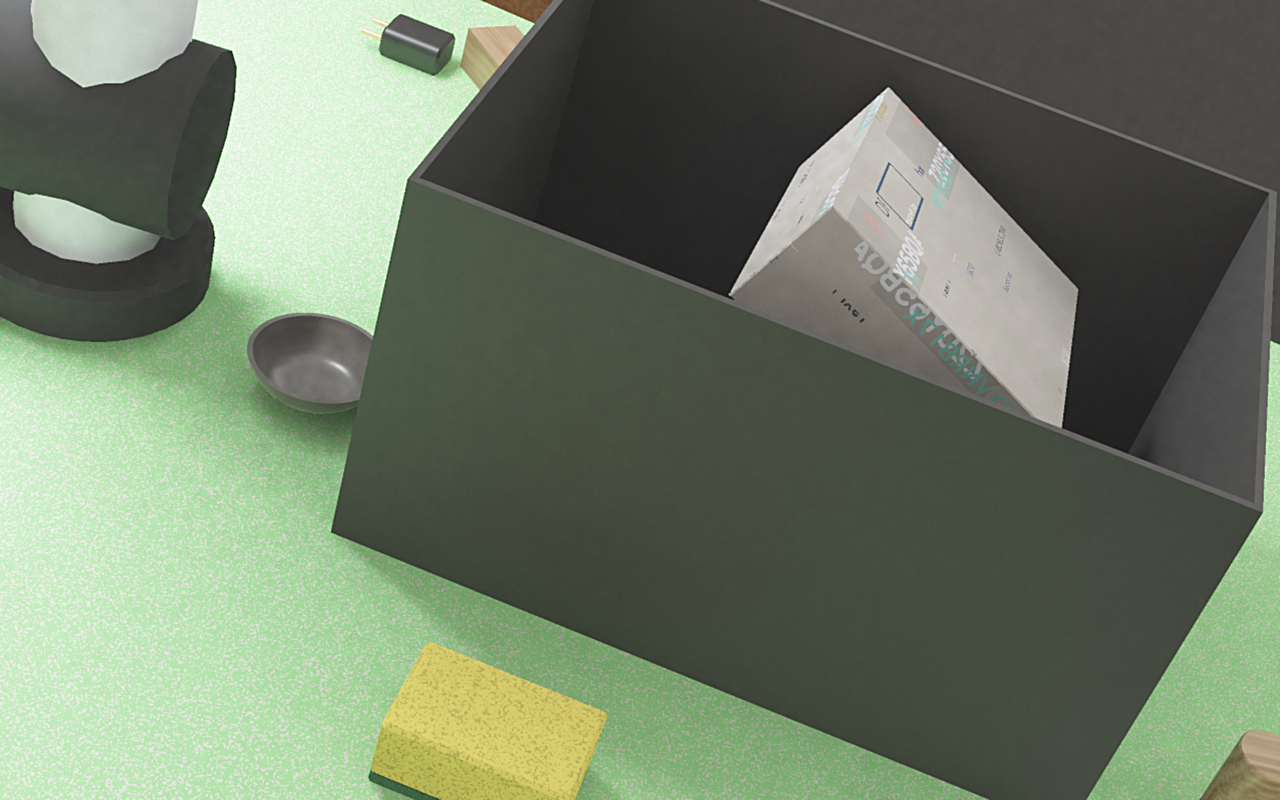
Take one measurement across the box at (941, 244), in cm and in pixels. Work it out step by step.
Actual size ≈ 17.6 cm
Edge pixels: (789, 185), (1076, 297)
Size in pixels = sqrt((1076 - 789)^2 + (297 - 185)^2) = 308 px
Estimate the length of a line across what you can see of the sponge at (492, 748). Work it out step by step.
Actual size ≈ 9.1 cm
Edge pixels: (391, 708), (581, 784)
Size in pixels = sqrt((581 - 391)^2 + (784 - 708)^2) = 205 px
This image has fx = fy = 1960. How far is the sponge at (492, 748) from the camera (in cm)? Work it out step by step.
Distance from the camera = focal length * actual size / size in pixels = 1960 * 9.1 / 205 = 87.0 cm
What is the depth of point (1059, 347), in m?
1.021
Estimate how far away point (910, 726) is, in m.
0.964
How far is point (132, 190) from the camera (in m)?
1.014
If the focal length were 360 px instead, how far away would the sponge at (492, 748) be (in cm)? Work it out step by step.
Distance from the camera = focal length * actual size / size in pixels = 360 * 9.1 / 205 = 16.0 cm
